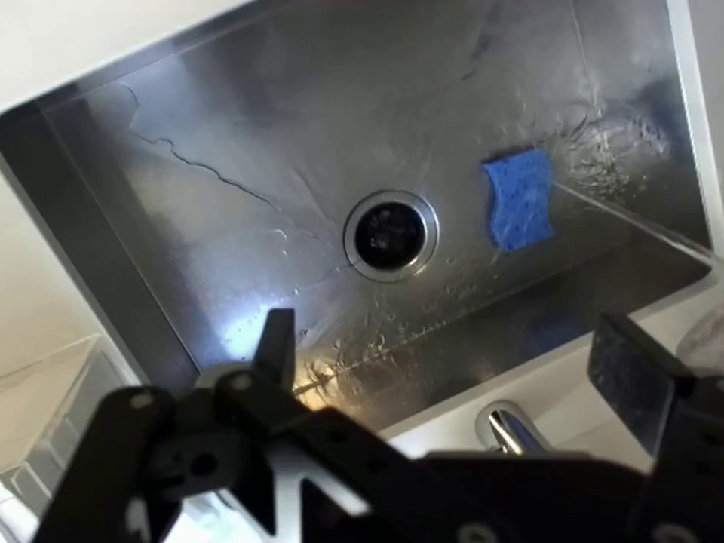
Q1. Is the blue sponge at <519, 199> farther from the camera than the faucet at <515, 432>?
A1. Yep.

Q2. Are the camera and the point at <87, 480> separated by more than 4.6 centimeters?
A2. Yep.

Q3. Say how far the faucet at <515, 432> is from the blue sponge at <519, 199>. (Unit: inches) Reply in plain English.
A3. The vector from the faucet at <515, 432> to the blue sponge at <519, 199> has a length of 11.0 inches.

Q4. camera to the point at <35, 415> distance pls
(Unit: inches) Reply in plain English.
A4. From where the picture was taken, the point at <35, 415> is about 14.7 inches away.

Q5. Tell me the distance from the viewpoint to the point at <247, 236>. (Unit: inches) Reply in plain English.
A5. From where the picture was taken, the point at <247, 236> is about 25.0 inches away.

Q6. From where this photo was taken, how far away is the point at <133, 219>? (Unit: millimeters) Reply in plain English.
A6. The point at <133, 219> appears at a camera distance of 608 millimeters.

